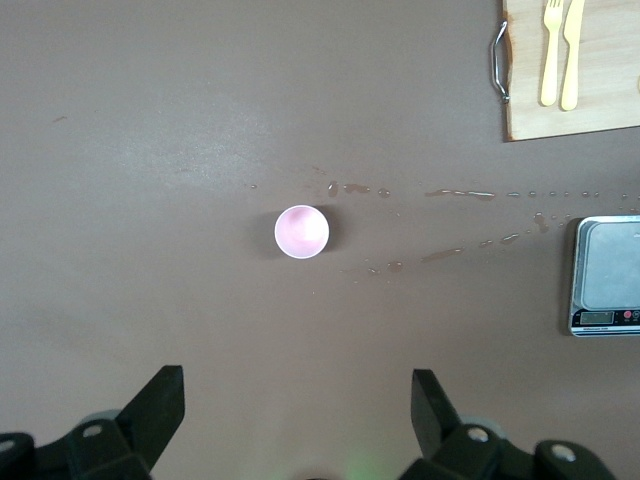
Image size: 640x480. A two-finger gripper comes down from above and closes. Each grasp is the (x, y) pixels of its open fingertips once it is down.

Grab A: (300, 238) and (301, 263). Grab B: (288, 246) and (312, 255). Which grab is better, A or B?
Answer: A

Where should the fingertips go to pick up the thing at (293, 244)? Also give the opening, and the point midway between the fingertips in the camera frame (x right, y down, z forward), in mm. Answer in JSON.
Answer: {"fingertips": [[279, 210], [331, 232]], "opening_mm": 90, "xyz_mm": [-28, -37, 620]}

